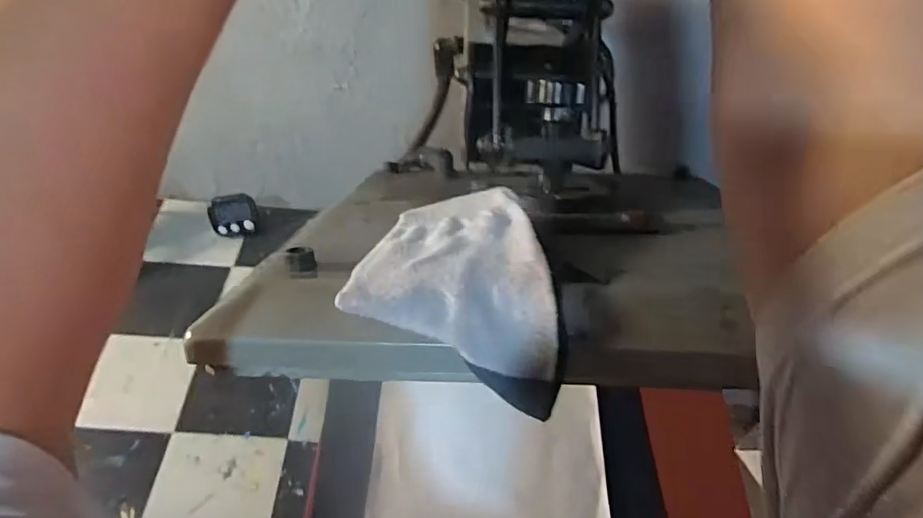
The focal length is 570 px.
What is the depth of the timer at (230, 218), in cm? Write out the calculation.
Edge pixels: (207, 215), (259, 215)
Actual span ≈ 7.6 cm
Span in the image = 259 - 207 = 52 px
Distance = focal length × actual span / span in the image = 570 × 7.6 / 52 = 83.3 cm
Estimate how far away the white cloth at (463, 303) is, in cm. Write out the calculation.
Edge pixels: (352, 270), (559, 387)
Actual span ≈ 12.8 cm
Span in the image = √((559 - 352)² + (387 - 270)²) = 238 px
Distance = focal length × actual span / span in the image = 570 × 12.8 / 238 = 30.7 cm
